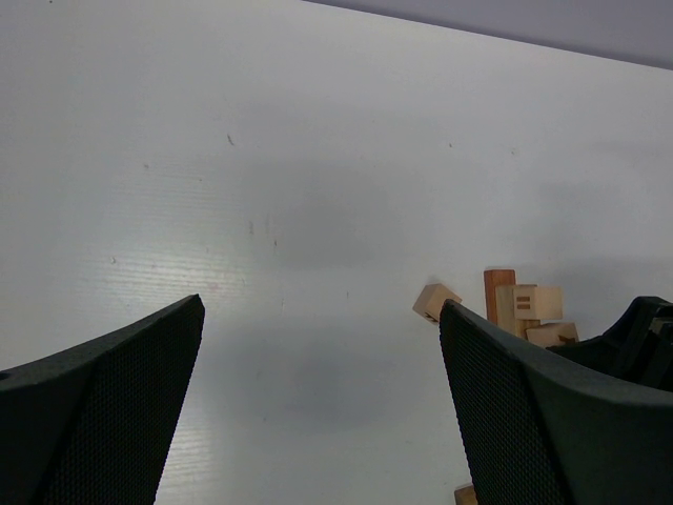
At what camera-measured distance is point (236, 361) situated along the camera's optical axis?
37.2 centimetres

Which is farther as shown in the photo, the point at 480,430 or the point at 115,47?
the point at 115,47

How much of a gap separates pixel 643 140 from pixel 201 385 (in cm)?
61.2

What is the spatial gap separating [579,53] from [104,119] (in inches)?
22.46

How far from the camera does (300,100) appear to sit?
16.56 inches

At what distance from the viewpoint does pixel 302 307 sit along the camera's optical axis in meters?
0.394

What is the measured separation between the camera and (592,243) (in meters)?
0.492

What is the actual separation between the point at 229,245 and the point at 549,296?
0.300m

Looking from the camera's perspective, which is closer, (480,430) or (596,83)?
(480,430)

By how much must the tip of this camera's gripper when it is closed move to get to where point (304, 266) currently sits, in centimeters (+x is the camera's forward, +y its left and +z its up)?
(25.0, 2.4, 0.6)

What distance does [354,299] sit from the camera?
0.408m

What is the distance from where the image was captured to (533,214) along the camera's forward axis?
0.476 metres

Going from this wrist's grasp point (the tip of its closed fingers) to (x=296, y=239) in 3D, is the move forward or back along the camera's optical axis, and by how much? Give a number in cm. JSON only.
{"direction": "forward", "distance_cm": 25.2}

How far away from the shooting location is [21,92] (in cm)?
35.7

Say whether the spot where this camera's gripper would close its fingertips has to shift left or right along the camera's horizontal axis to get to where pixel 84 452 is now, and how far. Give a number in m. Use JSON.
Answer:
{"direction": "left", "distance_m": 0.044}

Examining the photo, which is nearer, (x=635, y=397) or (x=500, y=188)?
(x=635, y=397)

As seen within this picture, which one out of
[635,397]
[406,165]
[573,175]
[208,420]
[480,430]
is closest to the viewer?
[635,397]

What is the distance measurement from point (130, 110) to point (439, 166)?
0.314 meters

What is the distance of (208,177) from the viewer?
1.272 feet

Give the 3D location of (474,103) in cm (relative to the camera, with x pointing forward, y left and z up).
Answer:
(47.5, -16.2, 17.6)

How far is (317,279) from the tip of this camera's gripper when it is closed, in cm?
25.2

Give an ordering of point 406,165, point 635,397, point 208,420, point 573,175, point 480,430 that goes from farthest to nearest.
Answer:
point 573,175, point 406,165, point 208,420, point 480,430, point 635,397

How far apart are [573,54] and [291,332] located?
0.498 meters

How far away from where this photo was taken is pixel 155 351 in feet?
0.365

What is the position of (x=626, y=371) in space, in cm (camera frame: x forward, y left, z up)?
(27.4, -19.6, -7.9)

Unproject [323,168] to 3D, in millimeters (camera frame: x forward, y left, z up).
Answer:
(417, 12, 87)

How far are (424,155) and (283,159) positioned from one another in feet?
0.508
